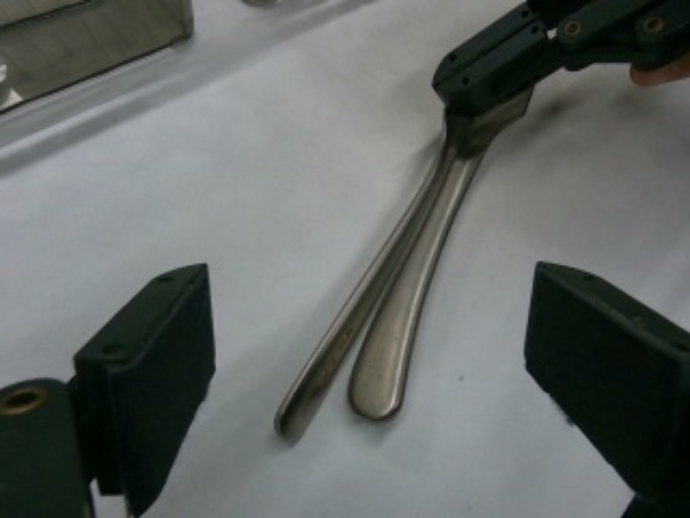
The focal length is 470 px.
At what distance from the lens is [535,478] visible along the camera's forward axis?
148mm

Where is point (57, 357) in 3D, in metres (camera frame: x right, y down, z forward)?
(-0.084, 0.029, 0.134)

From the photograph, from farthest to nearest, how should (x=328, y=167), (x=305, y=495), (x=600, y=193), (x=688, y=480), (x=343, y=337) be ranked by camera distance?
1. (x=600, y=193)
2. (x=328, y=167)
3. (x=343, y=337)
4. (x=305, y=495)
5. (x=688, y=480)

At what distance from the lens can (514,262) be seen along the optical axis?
18.5 centimetres

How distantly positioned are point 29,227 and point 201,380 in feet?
0.326

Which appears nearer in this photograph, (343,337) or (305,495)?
(305,495)

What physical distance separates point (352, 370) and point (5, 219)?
123 mm

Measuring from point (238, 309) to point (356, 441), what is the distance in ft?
0.182

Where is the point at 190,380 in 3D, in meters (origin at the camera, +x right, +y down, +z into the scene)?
(-0.029, 0.023, 0.087)

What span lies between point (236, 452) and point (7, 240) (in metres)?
0.099

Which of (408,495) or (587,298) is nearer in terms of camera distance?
(587,298)

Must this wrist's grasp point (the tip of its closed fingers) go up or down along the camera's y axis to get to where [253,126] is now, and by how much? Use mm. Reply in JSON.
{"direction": "up", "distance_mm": 61}

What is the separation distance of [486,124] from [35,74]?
6.72 inches

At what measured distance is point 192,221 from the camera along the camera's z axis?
0.163 m

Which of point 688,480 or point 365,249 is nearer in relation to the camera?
point 688,480

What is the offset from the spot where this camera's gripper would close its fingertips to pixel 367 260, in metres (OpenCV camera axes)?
(0.001, -0.007, 0.057)

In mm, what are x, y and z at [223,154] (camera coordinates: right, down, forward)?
(-47, -40, 178)

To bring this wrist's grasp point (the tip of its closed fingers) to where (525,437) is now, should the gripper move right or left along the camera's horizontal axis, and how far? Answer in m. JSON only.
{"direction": "right", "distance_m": 0.052}

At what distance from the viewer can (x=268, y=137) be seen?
0.612 ft

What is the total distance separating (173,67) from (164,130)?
0.111 feet

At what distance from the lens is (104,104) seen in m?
0.177

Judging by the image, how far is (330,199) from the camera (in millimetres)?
180

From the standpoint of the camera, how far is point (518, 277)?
18.2cm

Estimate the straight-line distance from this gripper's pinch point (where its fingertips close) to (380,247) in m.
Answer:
0.063

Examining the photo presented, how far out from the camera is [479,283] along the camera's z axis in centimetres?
17.7

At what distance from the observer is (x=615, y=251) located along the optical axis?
19.9 cm

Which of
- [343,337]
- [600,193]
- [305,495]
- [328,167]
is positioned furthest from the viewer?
[600,193]
